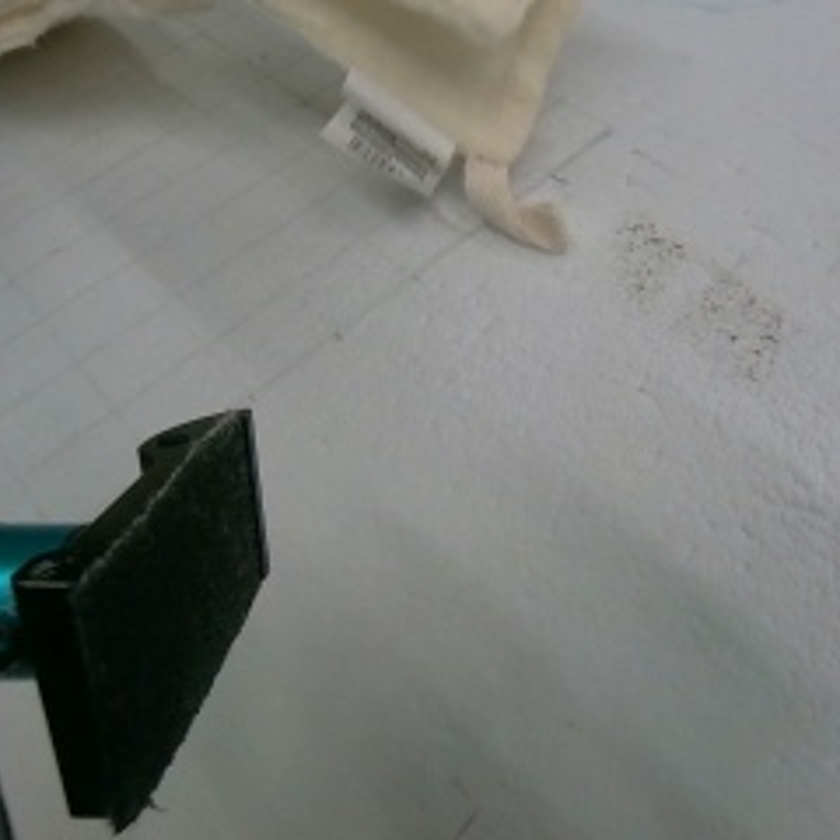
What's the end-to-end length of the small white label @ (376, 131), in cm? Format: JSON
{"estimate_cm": 2.8}
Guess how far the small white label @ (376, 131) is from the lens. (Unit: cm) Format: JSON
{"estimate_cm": 18.1}
